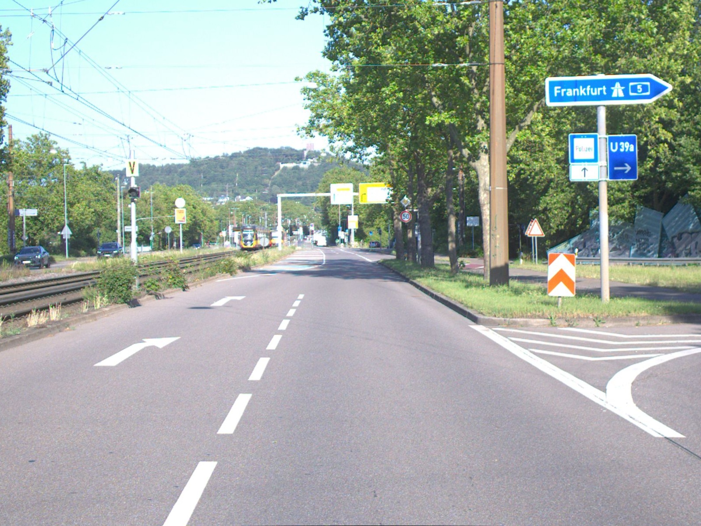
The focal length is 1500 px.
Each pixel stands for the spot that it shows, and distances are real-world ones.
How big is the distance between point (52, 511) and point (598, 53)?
34.0 meters

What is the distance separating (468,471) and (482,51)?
36.1 m

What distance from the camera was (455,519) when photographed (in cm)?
839

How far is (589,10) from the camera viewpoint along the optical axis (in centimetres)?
4218

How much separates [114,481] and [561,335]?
15766 millimetres

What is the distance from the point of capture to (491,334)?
968 inches

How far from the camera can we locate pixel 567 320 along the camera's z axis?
85.1 feet

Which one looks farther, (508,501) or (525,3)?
(525,3)

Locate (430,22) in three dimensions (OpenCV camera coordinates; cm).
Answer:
(223, -668, 4188)

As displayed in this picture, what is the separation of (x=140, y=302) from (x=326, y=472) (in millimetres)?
22666

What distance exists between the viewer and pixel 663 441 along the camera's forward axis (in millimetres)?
11724

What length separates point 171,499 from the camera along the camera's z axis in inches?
353

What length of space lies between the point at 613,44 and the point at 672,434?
119ft

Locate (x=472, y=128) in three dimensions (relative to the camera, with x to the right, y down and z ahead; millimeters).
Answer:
(3888, -4244, 47729)

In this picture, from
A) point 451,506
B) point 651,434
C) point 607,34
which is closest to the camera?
point 451,506

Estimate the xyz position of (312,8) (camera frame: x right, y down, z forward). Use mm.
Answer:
(-1210, -8110, 48163)

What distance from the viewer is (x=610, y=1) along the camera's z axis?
45.1 meters

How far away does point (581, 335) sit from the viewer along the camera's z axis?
2447cm

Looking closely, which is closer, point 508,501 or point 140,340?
point 508,501

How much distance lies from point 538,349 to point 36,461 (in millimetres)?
12180

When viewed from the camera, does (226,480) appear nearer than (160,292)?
Yes

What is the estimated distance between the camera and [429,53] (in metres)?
48.9

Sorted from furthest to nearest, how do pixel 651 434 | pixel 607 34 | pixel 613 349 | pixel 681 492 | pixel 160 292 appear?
1. pixel 607 34
2. pixel 160 292
3. pixel 613 349
4. pixel 651 434
5. pixel 681 492
